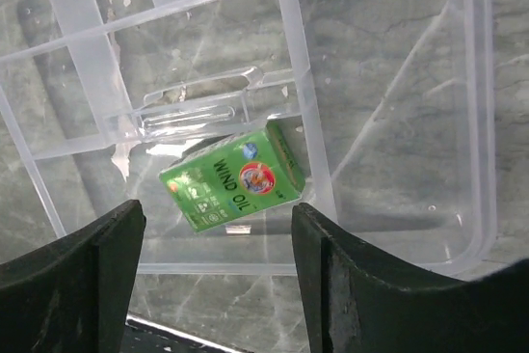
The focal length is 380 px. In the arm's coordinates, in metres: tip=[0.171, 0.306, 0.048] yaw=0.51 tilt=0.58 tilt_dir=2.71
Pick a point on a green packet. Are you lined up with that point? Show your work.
Green packet: pixel (247, 174)
Where the gripper would land: (237, 190)
Gap right in the picture ≈ 0.004 m
Gap up in the picture ≈ 0.008 m
Picture right, in the arm's axes = (cos(yaw), sin(yaw)) = (cos(0.51), sin(0.51)) = (0.873, 0.488)
Picture up, in the arm's axes = (-sin(yaw), cos(yaw)) = (-0.488, 0.873)
Move = gap right · picture right + gap up · picture up = 0.004 · (0.873, 0.488) + 0.008 · (-0.488, 0.873) = (0.000, 0.009) m
New position = tip + move = (0.171, 0.306) + (0.000, 0.009) = (0.171, 0.315) m
Distance to move = √(0.000² + 0.009²) = 0.009 m
Lined up (within 0.02 m)? 0.009 < 0.02, so yes
